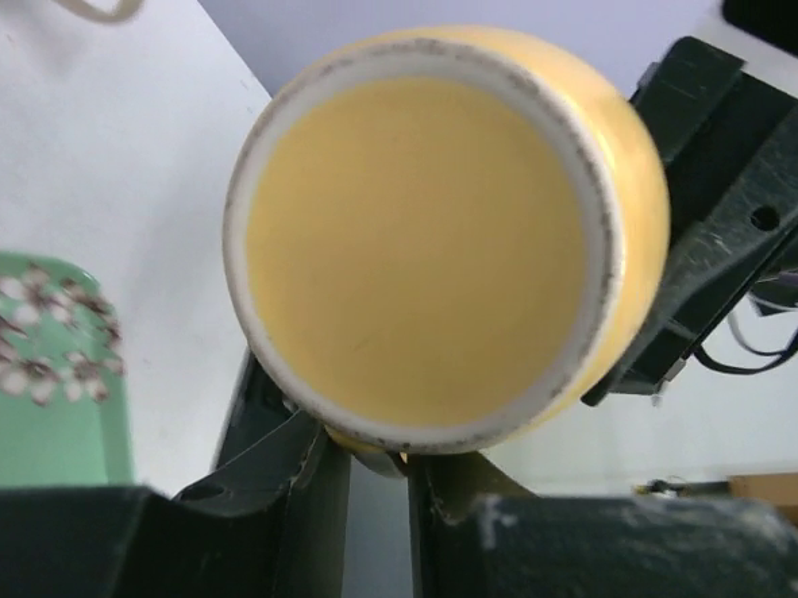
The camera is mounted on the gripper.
[request] Would the green flowered tray located at (45, 385) appear on the right or left if this photo were shown mirrored?
[reply] Right
[request] If this photo were printed mirror-reversed across a two-page spread, which page would the green flowered tray located at (45, 385) be on, left or right?
[reply] Right
